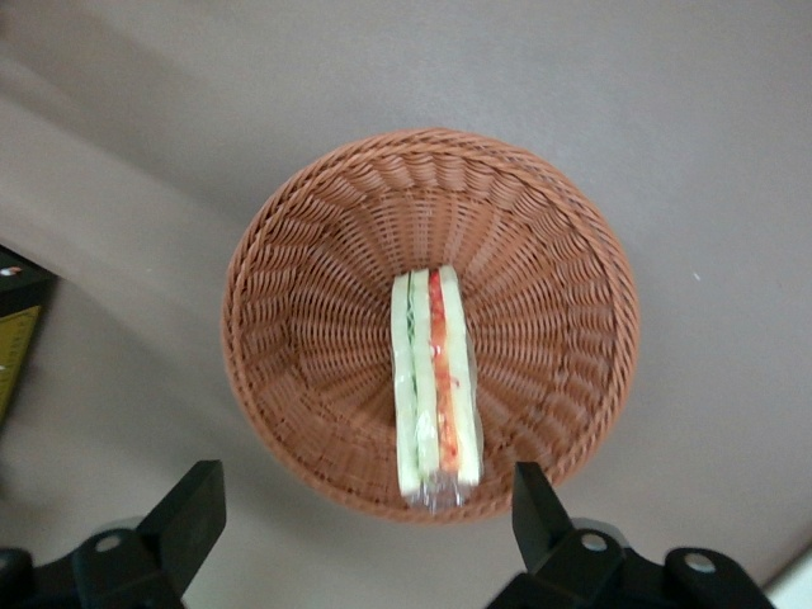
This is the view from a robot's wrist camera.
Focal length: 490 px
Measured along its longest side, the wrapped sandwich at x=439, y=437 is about 15.7cm.
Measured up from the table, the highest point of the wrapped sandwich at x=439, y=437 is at 12.5cm.
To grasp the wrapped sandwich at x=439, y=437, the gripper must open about 5.1cm.
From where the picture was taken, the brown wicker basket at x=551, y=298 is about 37.2cm away.
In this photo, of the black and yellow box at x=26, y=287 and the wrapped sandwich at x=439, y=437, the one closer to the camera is the wrapped sandwich.
